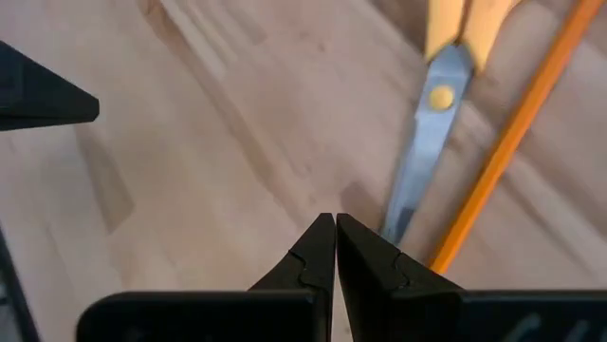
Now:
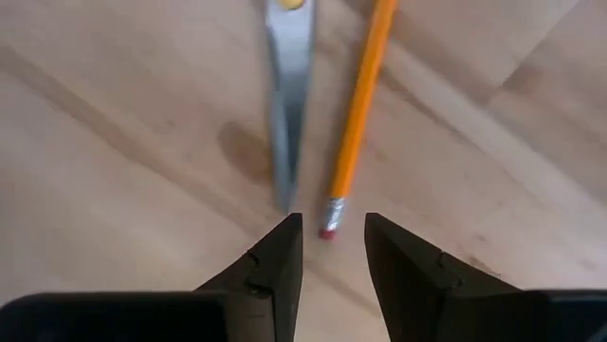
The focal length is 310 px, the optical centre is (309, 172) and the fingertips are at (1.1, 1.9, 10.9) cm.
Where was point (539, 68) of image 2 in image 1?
out of view
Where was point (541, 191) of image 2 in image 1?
out of view
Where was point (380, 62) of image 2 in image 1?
[504, 169]
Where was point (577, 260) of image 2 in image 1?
out of view
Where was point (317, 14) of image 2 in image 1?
[457, 118]
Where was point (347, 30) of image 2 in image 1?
[479, 137]
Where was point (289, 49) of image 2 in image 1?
[426, 139]
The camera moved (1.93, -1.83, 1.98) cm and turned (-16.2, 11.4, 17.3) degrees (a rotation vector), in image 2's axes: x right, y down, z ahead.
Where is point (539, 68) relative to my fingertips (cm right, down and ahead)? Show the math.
In image 1: out of view, so can't triangulate
Estimated depth ≈ 10.1 cm
Right of the camera = (x - centre x) · depth / focal length = (539 - 309) · 10.1 / 310 = 7.5 cm
Down from the camera = (y - centre y) · depth / focal length = (68 - 172) · 10.1 / 310 = -3.4 cm
From the fingertips = (right, down, depth) - fingertips = (7.5, -3.4, 10.1) - (1.1, 1.9, 10.9) = (6.4, -5.3, -0.8) cm
Would the fingertips close on that exact spot? no
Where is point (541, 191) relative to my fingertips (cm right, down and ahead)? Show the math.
In image 1: out of view, so can't triangulate
Estimated depth ≈ 11.2 cm
Right of the camera = (x - centre x) · depth / focal length = (541 - 309) · 11.2 / 310 = 8.4 cm
Down from the camera = (y - centre y) · depth / focal length = (191 - 172) · 11.2 / 310 = 0.7 cm
From the fingertips = (right, down, depth) - fingertips = (8.4, 0.7, 11.2) - (1.1, 1.9, 10.9) = (7.3, -1.2, 0.3) cm
Would the fingertips close on that exact spot? no
